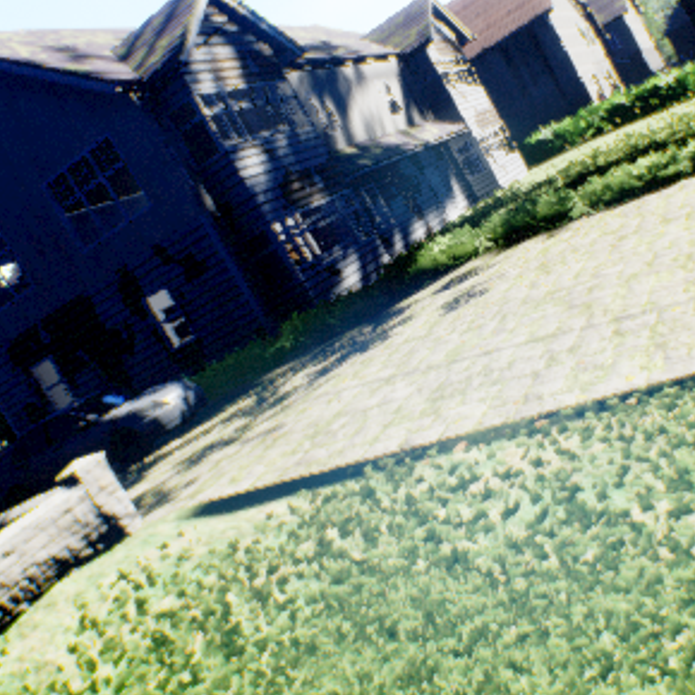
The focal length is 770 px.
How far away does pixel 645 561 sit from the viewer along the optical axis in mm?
4383

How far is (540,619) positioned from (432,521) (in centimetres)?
173

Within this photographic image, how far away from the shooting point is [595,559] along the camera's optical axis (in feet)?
15.4

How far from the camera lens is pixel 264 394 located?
15.2 m

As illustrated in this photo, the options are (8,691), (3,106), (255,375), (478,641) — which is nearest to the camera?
(478,641)

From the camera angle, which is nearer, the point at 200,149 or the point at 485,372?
the point at 485,372

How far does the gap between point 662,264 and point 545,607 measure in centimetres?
623

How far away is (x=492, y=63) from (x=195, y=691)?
41038 mm

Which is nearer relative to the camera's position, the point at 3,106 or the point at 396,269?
the point at 396,269

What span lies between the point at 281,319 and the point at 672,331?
1307 centimetres

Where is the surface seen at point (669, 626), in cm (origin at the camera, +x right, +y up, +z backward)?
(163, -139, -387)

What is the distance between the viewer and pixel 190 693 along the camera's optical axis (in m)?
5.58

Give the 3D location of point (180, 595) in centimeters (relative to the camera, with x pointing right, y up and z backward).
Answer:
(-141, -213, -735)

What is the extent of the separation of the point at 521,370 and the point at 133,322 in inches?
577

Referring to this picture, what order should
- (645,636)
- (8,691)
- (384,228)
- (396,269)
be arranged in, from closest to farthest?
(645,636) < (8,691) < (396,269) < (384,228)

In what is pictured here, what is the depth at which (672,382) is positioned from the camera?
6181 mm

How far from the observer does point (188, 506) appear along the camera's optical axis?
9768 mm

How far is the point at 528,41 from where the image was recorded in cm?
3984

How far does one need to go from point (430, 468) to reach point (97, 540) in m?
4.53

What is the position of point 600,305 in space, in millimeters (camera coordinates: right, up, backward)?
(3088, 519, -9023)

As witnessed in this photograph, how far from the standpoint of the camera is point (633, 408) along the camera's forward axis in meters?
6.14

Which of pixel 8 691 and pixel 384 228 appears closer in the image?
pixel 8 691

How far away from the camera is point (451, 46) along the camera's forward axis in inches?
1272
